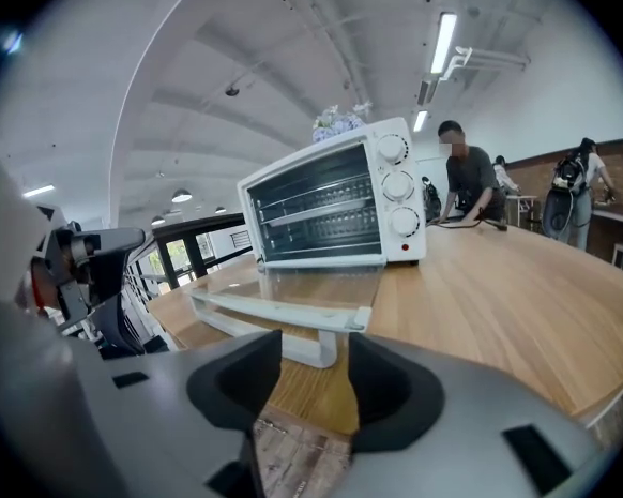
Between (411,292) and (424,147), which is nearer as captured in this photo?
(411,292)

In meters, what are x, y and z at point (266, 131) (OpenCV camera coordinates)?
(-1.378, -3.545, 4.180)

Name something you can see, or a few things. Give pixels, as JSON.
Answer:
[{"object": "person", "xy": [464, 181]}, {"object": "handle", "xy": [310, 351]}]

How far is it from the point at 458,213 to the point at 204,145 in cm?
843.7

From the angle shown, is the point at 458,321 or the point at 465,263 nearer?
the point at 458,321

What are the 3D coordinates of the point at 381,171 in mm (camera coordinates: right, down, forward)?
(118, -132, 246)

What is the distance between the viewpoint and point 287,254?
0.450 m

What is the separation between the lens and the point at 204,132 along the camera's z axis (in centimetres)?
321.3

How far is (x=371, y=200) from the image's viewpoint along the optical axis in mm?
289

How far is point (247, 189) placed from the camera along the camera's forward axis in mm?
410

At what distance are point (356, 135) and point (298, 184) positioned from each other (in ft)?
0.569

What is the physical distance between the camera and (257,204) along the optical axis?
1.436ft

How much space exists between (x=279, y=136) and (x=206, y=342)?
5.976 meters

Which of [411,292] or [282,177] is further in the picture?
[282,177]

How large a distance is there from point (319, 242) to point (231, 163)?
635.0 centimetres

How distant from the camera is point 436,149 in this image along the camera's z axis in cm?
409.0

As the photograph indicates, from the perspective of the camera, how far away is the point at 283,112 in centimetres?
354.1

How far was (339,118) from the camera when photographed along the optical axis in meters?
0.294
